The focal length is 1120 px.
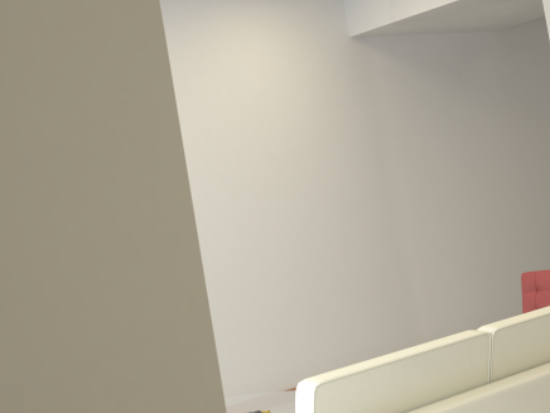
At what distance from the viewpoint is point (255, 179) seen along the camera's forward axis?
8512mm

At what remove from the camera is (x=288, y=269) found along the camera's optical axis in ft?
28.3

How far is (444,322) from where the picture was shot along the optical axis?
959cm

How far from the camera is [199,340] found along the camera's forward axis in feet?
3.62

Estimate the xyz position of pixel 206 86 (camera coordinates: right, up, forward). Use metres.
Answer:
(-0.51, 0.90, 8.32)

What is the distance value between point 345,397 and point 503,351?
72cm

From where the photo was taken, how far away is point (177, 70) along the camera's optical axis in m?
8.17

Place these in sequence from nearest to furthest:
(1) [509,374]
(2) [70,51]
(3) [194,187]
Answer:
(2) [70,51]
(1) [509,374]
(3) [194,187]

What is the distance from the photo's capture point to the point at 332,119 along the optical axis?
9054 millimetres

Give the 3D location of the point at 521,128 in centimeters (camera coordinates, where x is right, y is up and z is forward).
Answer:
(234, 74, 1051)

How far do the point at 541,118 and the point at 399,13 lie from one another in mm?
2585

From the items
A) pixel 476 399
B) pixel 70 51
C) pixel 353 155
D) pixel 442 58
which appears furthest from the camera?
pixel 442 58

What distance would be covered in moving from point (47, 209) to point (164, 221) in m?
0.13

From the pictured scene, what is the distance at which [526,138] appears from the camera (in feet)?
34.6

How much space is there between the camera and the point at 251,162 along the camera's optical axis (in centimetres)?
851

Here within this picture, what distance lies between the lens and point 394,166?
30.9 ft

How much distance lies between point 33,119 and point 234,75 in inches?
296

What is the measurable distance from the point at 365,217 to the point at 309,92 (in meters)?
1.13

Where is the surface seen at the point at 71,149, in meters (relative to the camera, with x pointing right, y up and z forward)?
(-0.19, 0.05, 1.04)

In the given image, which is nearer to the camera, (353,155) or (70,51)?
(70,51)

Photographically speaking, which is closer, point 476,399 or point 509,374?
point 476,399

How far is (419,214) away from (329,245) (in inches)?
41.6

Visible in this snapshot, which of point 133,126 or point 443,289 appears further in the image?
point 443,289
